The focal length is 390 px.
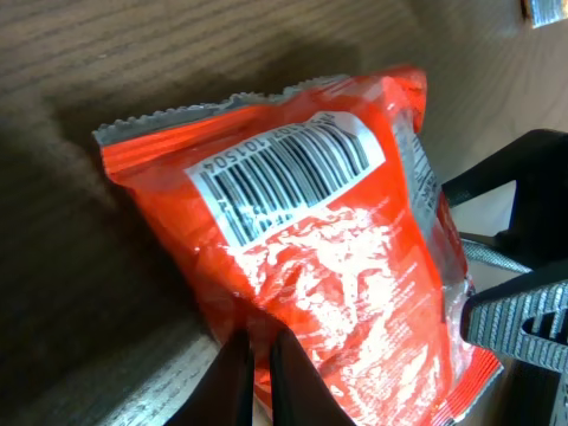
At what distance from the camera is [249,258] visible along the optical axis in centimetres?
8.0

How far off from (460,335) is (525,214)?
0.089 m

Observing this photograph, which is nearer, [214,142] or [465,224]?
[214,142]

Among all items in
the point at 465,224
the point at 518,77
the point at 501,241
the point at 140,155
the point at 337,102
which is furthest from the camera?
the point at 518,77

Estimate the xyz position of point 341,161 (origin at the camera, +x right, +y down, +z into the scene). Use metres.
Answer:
(0.013, -0.012, 0.088)

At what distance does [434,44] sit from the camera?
0.206 metres

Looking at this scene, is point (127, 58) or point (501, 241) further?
point (501, 241)

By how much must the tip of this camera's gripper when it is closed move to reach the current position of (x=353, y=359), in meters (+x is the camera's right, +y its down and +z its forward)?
(0.025, 0.004, 0.005)

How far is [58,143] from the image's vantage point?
7.4 cm

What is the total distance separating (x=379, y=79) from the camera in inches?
4.17

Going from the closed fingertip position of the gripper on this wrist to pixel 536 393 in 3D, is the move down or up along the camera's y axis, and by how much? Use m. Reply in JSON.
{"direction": "down", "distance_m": 0.111}

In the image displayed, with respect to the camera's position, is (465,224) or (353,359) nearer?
(353,359)

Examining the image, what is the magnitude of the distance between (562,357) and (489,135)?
20.1cm

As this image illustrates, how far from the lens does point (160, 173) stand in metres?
0.075

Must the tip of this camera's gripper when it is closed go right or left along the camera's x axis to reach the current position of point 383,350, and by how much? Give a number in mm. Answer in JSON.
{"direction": "right", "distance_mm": 34}

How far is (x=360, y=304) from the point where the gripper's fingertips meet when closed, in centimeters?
2.9

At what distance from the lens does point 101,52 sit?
8.0 cm

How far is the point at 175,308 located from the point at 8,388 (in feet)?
0.124

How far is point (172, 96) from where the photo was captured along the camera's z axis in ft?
0.306

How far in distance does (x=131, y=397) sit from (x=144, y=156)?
0.056 metres

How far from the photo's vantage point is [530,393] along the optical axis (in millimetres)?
320

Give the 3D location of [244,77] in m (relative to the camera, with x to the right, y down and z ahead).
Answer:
(-0.012, -0.039, 0.110)

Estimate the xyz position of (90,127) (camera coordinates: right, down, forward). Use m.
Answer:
(-0.041, -0.018, 0.079)

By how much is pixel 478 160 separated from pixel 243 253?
23.1 cm

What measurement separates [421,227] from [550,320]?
0.139ft

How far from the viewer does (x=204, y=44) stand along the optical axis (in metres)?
0.100

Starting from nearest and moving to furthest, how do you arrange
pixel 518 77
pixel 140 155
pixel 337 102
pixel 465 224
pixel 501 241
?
pixel 140 155 < pixel 337 102 < pixel 501 241 < pixel 465 224 < pixel 518 77
